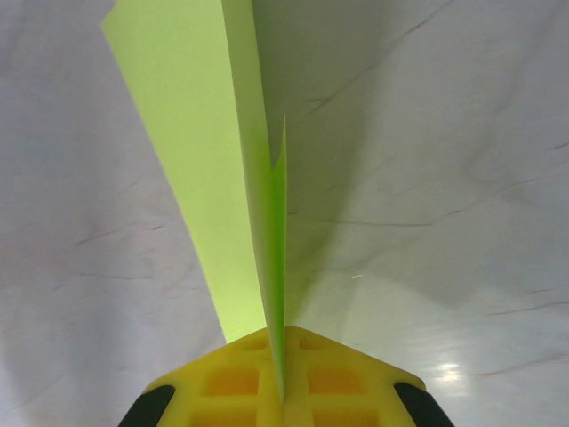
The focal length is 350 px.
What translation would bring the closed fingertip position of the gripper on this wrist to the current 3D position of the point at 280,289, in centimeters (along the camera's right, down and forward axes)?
(0.0, -1.4, 0.5)

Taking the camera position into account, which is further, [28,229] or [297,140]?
[28,229]

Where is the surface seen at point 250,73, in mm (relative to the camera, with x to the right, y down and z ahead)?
(-10, -50, 124)

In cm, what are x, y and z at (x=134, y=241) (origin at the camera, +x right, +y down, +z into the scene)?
(-7.0, 1.3, 16.8)

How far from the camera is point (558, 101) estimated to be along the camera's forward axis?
0.088 meters

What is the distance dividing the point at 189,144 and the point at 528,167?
0.380 ft

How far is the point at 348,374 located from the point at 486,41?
0.301ft

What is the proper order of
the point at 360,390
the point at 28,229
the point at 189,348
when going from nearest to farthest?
1. the point at 360,390
2. the point at 189,348
3. the point at 28,229

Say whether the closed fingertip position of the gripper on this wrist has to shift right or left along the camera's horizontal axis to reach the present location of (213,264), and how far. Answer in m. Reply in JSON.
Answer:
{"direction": "left", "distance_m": 0.029}

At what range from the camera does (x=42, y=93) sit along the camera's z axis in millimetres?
180

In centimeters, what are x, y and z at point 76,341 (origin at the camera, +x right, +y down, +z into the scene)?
(-12.2, 7.6, 20.7)

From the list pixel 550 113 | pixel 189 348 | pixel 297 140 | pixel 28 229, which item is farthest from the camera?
pixel 28 229

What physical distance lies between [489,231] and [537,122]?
0.031 m

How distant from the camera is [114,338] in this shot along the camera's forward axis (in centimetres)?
18.9

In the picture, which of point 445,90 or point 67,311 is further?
point 67,311

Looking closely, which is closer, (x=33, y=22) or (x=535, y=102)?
(x=535, y=102)

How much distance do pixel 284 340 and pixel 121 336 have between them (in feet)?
0.461

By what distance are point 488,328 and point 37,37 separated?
9.14 inches

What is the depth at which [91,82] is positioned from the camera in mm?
162

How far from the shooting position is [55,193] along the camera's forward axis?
190 mm

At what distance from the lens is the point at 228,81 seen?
0.128 m

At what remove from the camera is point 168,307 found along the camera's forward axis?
6.51 inches

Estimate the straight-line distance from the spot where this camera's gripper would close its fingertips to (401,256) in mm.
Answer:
48

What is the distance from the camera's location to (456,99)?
9.8 centimetres

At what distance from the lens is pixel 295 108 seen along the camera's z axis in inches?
4.70

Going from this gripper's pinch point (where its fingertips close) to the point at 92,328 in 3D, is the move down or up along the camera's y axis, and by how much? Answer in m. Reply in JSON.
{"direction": "down", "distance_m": 0.030}

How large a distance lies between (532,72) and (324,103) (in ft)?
0.187
